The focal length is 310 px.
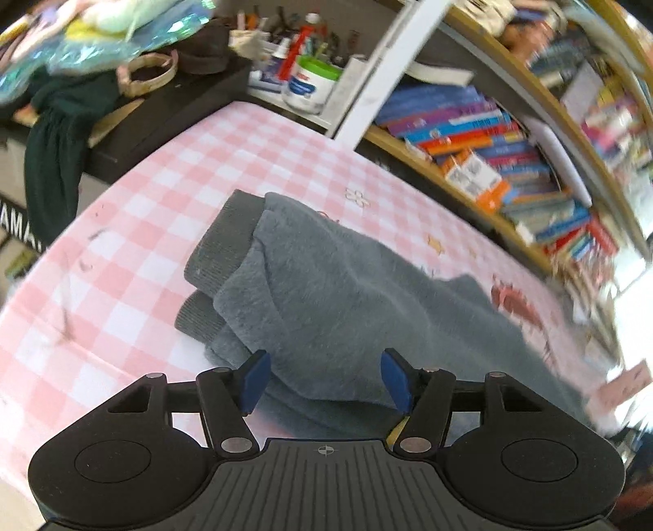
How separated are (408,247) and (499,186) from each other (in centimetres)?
31.7

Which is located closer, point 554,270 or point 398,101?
point 398,101

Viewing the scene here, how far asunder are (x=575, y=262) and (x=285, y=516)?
3.060ft

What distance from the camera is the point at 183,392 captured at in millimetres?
85

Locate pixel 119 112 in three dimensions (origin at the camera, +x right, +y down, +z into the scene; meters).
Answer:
(-0.244, -0.200, 0.255)

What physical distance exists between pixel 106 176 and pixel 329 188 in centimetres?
27.2

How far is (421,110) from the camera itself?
50.2 cm

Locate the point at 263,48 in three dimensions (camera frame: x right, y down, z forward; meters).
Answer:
(-0.133, -0.486, 0.488)

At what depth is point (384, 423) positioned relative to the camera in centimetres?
19.5

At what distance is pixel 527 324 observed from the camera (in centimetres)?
44.9

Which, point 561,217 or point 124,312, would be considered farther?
point 561,217

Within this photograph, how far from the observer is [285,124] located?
44.6 centimetres

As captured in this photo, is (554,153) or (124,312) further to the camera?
(554,153)

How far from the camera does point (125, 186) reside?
23.0 centimetres

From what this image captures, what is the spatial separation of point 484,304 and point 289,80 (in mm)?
502

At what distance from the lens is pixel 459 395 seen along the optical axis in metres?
0.089

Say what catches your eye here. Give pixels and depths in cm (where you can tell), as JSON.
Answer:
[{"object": "ribbed cuffs", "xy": [212, 262], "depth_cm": 17.4}, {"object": "jar", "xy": [310, 86], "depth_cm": 47.1}, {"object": "pink-and-white checked cloth", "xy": [163, 184], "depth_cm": 25.4}, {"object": "grey fleece garment", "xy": [347, 286]}]

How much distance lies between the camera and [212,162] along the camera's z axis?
0.307 meters
